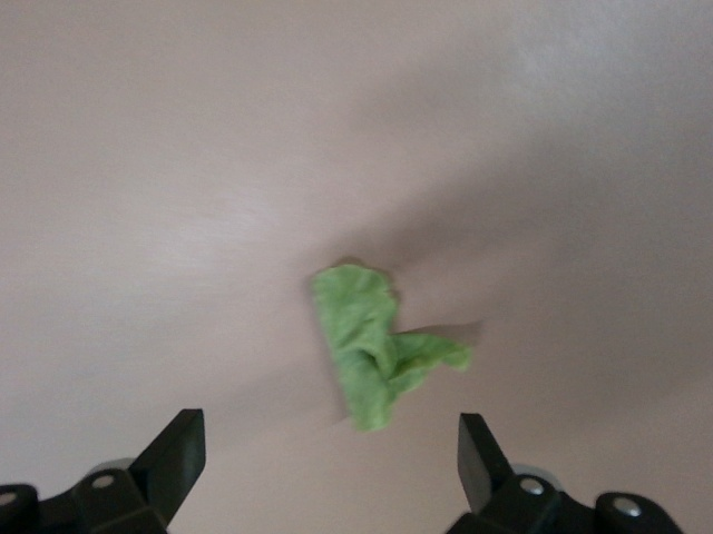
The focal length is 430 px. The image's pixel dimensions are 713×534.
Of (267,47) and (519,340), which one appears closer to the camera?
(267,47)

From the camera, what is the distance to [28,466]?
0.297 meters

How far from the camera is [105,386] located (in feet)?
0.929

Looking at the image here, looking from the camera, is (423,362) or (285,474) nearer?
(423,362)

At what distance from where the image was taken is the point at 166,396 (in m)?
0.286

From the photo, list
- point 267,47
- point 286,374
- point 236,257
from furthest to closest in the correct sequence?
point 286,374 > point 236,257 > point 267,47

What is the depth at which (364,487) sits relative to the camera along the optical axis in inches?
12.06

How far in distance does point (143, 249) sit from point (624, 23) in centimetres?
30.4

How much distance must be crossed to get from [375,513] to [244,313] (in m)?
0.177

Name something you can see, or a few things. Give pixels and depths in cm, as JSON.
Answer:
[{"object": "lettuce", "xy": [372, 349], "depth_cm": 27.0}]

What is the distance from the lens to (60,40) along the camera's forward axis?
0.760 feet

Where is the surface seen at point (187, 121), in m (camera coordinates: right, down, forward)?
(-0.098, -0.085, 0.243)

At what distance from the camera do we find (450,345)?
0.276 meters

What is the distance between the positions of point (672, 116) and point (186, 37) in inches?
10.93

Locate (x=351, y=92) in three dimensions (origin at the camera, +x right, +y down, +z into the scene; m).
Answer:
(-0.005, -0.100, 0.241)

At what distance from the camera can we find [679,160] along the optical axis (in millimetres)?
254

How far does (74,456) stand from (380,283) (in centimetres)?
24.4

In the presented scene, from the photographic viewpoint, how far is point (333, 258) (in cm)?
26.5
